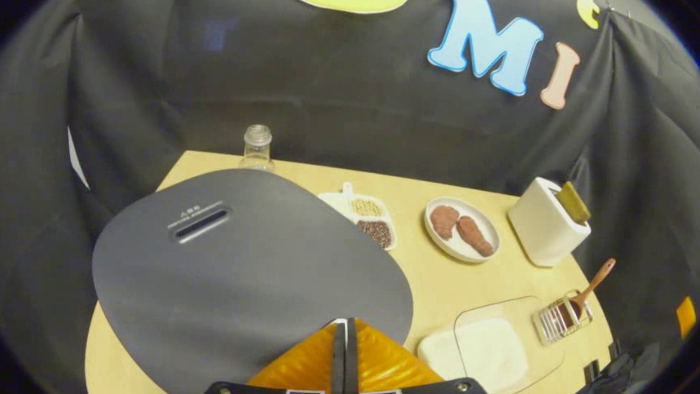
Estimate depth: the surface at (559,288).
around 19.7 inches
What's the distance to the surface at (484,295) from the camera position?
around 17.7 inches
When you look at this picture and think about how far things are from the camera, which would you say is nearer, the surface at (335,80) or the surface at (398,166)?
the surface at (335,80)
